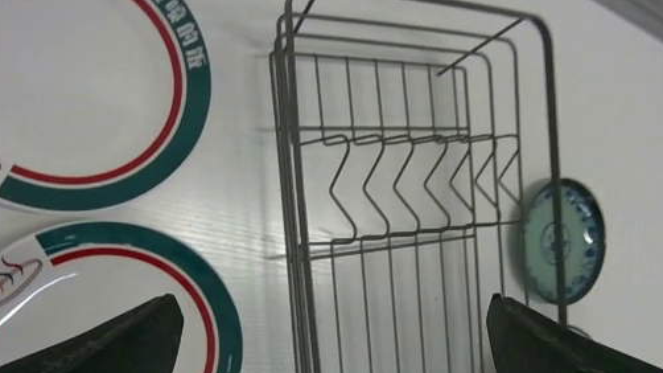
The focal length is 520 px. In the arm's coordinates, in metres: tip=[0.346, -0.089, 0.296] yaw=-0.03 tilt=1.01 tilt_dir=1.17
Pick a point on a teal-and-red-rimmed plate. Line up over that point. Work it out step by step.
Teal-and-red-rimmed plate: pixel (66, 278)
Where the gripper would land: (155, 280)
Offset right in the picture ≈ -0.061 m
Offset up in the picture ≈ 0.002 m
Picture right, in the arm's axes = (cos(yaw), sin(yaw)) = (cos(-0.03), sin(-0.03)) = (1.000, -0.030)
Picture up, in the arm's axes = (-sin(yaw), cos(yaw)) = (0.030, 1.000)
Move = offset right * picture right + offset up * picture up = -0.061 * (1.000, -0.030) + 0.002 * (0.030, 1.000) = (-0.061, 0.004) m
Goal = tip + move = (0.346, -0.089) + (-0.061, 0.004) = (0.285, -0.085) m
Length of the move = sqrt((-0.061)^2 + 0.004^2) = 0.061 m
Lined up already (within 0.02 m)? 0.061 >= 0.02, so no
